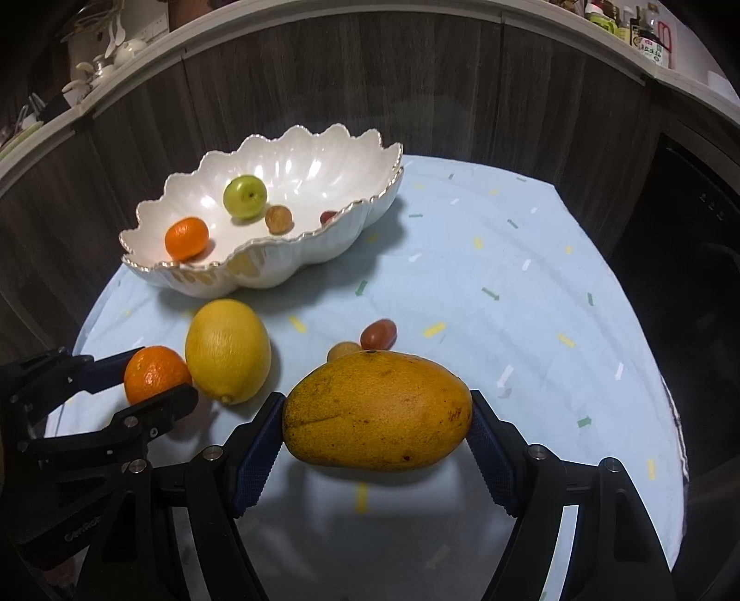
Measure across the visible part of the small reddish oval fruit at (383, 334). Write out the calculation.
Real size ≈ 2.2 cm
Edge pixels: (361, 334), (396, 334)
Size in pixels = 396 - 361 = 35 px
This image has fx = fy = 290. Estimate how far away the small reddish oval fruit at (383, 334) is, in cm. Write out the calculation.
Distance = focal length * real size / size in pixels = 290 * 2.2 / 35 = 18.2 cm
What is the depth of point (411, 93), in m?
0.382
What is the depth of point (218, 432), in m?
0.144
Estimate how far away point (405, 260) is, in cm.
22.8
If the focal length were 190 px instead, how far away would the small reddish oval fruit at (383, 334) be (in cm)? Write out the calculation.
Distance = focal length * real size / size in pixels = 190 * 2.2 / 35 = 11.9 cm
